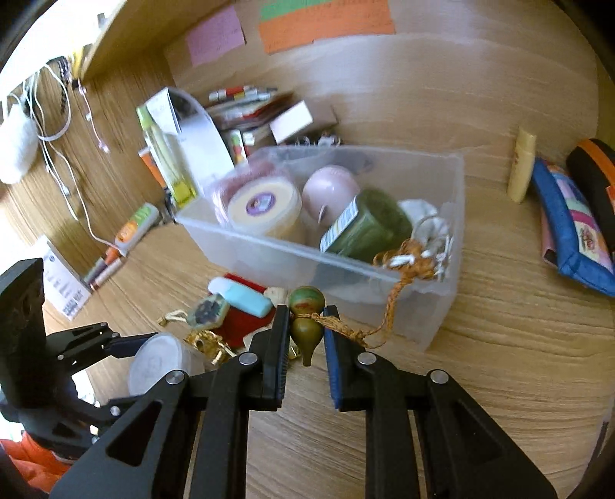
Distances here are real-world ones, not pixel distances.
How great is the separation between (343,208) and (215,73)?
39.1 centimetres

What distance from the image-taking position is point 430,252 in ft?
0.346

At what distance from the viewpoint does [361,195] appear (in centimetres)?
13.0

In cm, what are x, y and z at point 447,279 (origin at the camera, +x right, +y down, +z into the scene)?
(7.1, 1.2, 10.1)

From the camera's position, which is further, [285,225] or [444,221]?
[285,225]

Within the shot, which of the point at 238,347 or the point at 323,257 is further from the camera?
the point at 238,347

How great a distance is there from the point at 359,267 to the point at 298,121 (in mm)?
250

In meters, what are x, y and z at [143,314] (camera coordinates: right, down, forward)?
(-0.200, 0.073, 0.241)

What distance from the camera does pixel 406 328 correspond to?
0.148 metres

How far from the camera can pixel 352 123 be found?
31.9cm

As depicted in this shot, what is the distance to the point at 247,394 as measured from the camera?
0.066 metres

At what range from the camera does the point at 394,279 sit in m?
0.113

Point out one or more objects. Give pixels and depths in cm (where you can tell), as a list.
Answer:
- bin (265, 249): 16.6 cm
- gourd (306, 320): 11.0 cm
- cord (388, 303)
- green bottle (365, 226): 12.5 cm

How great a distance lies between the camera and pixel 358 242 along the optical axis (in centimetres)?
13.2

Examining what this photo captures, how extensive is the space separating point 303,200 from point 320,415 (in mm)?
198

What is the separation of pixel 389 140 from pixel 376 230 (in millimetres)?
262

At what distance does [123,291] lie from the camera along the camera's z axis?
28.5 cm

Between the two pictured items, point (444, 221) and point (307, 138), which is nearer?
point (444, 221)
